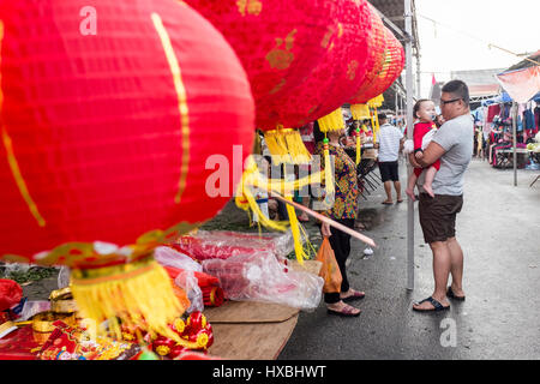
3D distance between the person in background near <445, 196> and the wooden stick near <327, 220> (cm): 246
the wooden stick depth from viewpoint (cm): 137
pixel <252, 295> vs the person in background near <445, 196> farther: person in background near <445, 196>
pixel <125, 135> camera depth (cm): 105
pixel <29, 199> depth (from camera) (cm): 106
viewer distance to pixel <160, 214> (cm): 112
